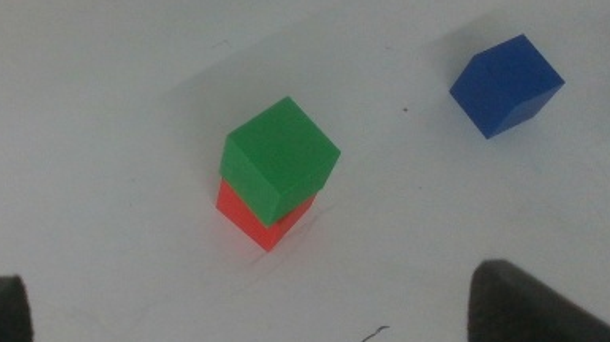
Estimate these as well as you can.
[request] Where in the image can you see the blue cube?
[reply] (504, 84)
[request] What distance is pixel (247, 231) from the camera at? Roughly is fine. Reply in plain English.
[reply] About 50 centimeters from the camera.
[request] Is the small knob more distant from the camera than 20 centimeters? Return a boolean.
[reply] This image doesn't seem to have a small knob in it.
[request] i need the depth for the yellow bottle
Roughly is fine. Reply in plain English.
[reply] I'd need a view that shows the yellow bottle, and this one doesn't.
